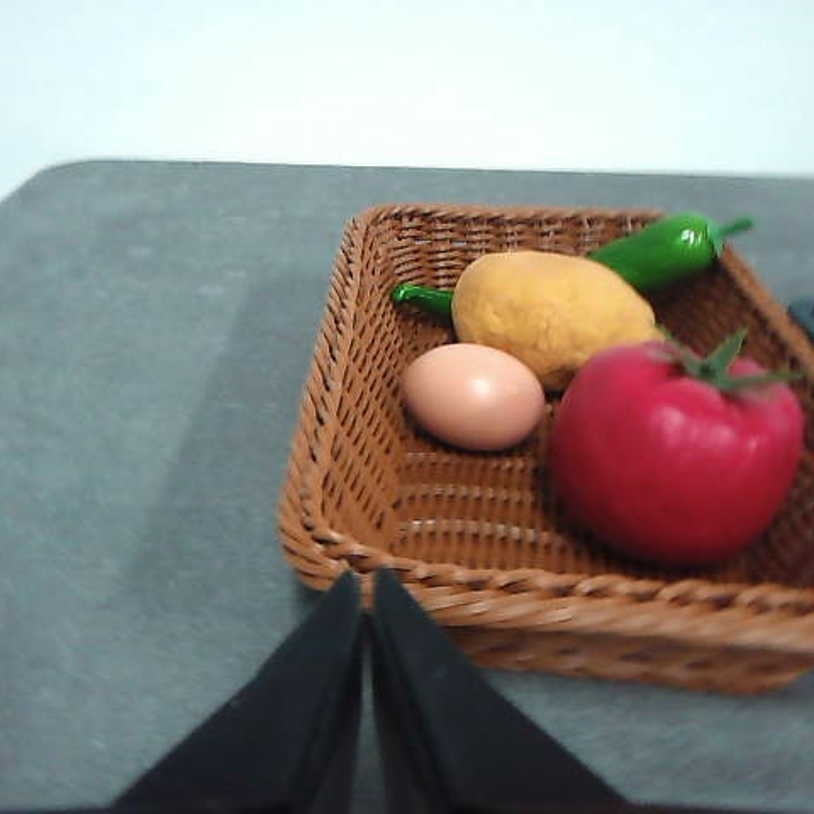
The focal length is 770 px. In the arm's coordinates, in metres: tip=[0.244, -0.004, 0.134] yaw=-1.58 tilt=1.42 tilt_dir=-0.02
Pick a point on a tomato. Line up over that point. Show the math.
Tomato: pixel (677, 448)
Where the gripper would land: below the picture
Gap right in the picture ~ 0.095 m
Gap up in the picture ~ 0.107 m
Picture right, in the arm's axes = (cos(yaw), sin(yaw)) = (cos(-1.58), sin(-1.58)) = (-0.009, -1.000)
Picture up, in the arm's axes = (-sin(yaw), cos(yaw)) = (1.000, -0.009)
Move = gap right * picture right + gap up * picture up = 0.095 * (-0.009, -1.000) + 0.107 * (1.000, -0.009) = (0.106, -0.096) m
New position = tip + move = (0.244, -0.004) + (0.106, -0.096) = (0.350, -0.100) m
Distance to move = sqrt(0.106**2 + (-0.096)**2) = 0.143 m
Lined up to begin with (within 0.02 m)? 0.143 >= 0.02, so no
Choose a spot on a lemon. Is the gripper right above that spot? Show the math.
Lemon: pixel (548, 309)
Where the gripper would land: below the picture
Gap right in the picture ~ 0.079 m
Gap up in the picture ~ 0.221 m
Picture right, in the arm's axes = (cos(yaw), sin(yaw)) = (cos(-1.58), sin(-1.58)) = (-0.009, -1.000)
Picture up, in the arm's axes = (-sin(yaw), cos(yaw)) = (1.000, -0.009)
Move = gap right * picture right + gap up * picture up = 0.079 * (-0.009, -1.000) + 0.221 * (1.000, -0.009) = (0.220, -0.081) m
New position = tip + move = (0.244, -0.004) + (0.220, -0.081) = (0.464, -0.085) m
Distance to move = sqrt(0.220**2 + (-0.081)**2) = 0.234 m
Lined up (within 0.02 m)? 0.234 >= 0.02, so no
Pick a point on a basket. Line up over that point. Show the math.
Basket: pixel (468, 526)
Where the gripper would land: below the picture
Gap right in the picture ~ 0.042 m
Gap up in the picture ~ 0.140 m
Picture right, in the arm's axes = (cos(yaw), sin(yaw)) = (cos(-1.58), sin(-1.58)) = (-0.009, -1.000)
Picture up, in the arm's axes = (-sin(yaw), cos(yaw)) = (1.000, -0.009)
Move = gap right * picture right + gap up * picture up = 0.042 * (-0.009, -1.000) + 0.140 * (1.000, -0.009) = (0.140, -0.043) m
New position = tip + move = (0.244, -0.004) + (0.140, -0.043) = (0.384, -0.047) m
Distance to move = sqrt(0.140**2 + (-0.043)**2) = 0.146 m
Lined up to begin with (within 0.02 m)? 0.146 >= 0.02, so no
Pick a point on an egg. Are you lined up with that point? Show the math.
Egg: pixel (473, 397)
Where the gripper would land: below the picture
Gap right in the picture ~ 0.044 m
Gap up in the picture ~ 0.177 m
Picture right, in the arm's axes = (cos(yaw), sin(yaw)) = (cos(-1.58), sin(-1.58)) = (-0.009, -1.000)
Picture up, in the arm's axes = (-sin(yaw), cos(yaw)) = (1.000, -0.009)
Move = gap right * picture right + gap up * picture up = 0.044 * (-0.009, -1.000) + 0.177 * (1.000, -0.009) = (0.177, -0.046) m
New position = tip + move = (0.244, -0.004) + (0.177, -0.046) = (0.421, -0.050) m
Distance to move = sqrt(0.177**2 + (-0.046)**2) = 0.183 m
Lined up (within 0.02 m)? 0.183 >= 0.02, so no
